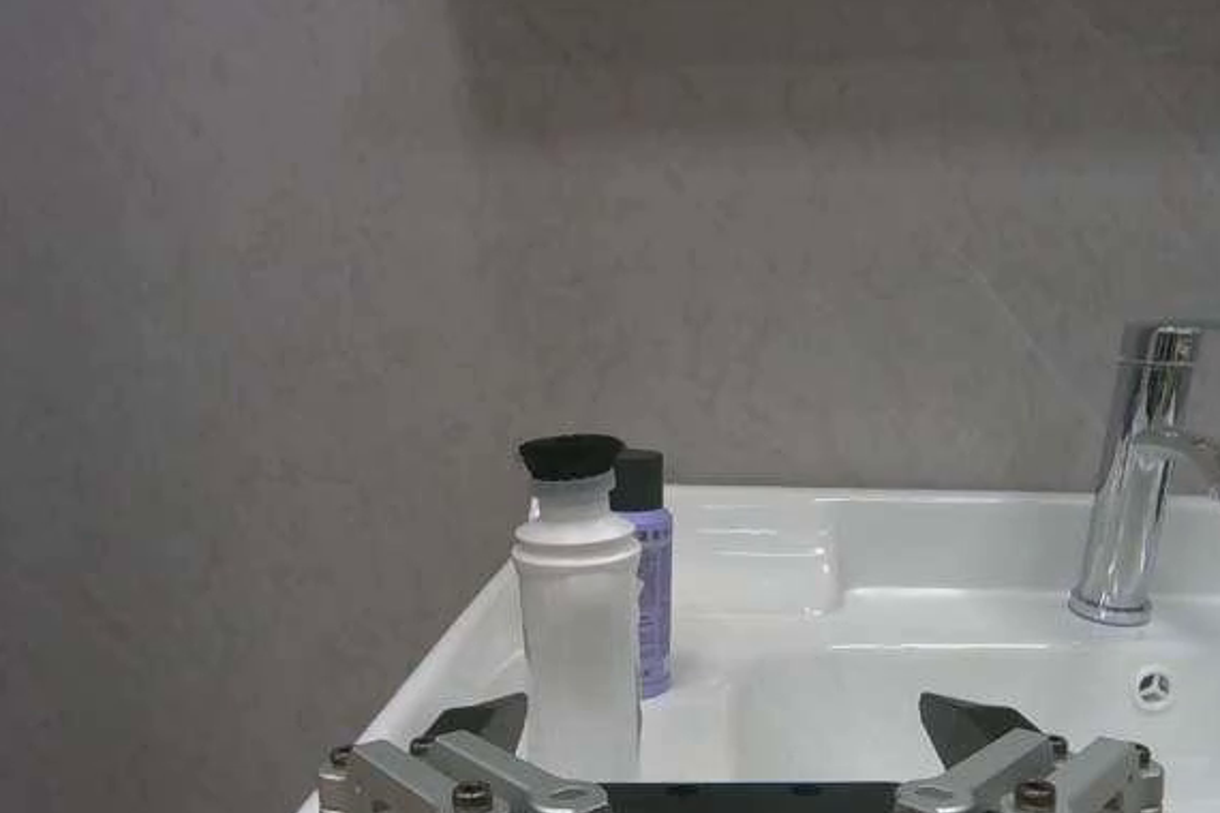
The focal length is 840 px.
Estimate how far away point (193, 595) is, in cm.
67.1
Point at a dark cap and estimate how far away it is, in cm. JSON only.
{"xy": [638, 493], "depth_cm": 40.4}
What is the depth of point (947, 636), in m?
0.528
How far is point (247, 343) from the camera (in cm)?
62.3
